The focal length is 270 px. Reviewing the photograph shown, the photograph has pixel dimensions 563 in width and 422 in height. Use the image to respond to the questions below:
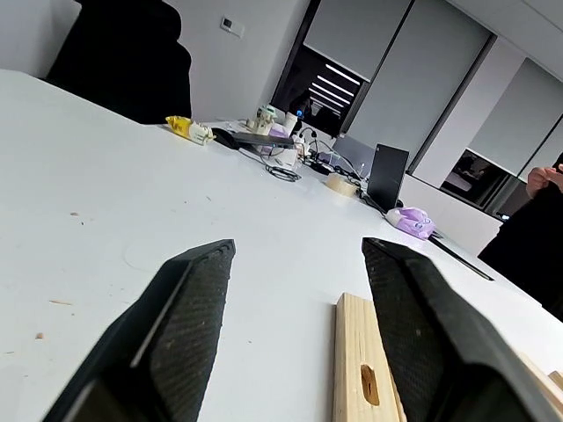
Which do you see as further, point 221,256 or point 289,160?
point 289,160

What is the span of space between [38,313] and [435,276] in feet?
0.60

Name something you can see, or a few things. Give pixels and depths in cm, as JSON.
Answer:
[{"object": "leg", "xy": [364, 370], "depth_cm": 18.8}]

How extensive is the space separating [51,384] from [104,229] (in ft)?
0.44

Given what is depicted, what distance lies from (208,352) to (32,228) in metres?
0.19

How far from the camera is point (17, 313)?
0.13 meters

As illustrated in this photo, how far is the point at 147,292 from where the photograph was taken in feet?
0.21

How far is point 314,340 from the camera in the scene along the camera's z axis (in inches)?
8.29

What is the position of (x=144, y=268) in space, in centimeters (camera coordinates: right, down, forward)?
(-11.0, 3.0, 20.0)

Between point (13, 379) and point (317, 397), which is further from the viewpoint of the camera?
point (317, 397)

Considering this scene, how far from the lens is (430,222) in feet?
2.74

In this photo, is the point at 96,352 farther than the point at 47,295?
No

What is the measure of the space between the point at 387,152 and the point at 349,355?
3.355 ft

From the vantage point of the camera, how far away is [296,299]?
249 millimetres

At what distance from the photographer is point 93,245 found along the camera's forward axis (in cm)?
19.7

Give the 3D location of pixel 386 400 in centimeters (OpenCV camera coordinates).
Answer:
(5.9, 10.8, 16.8)

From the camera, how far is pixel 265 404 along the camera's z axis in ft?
0.48

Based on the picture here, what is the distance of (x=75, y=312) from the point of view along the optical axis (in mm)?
147
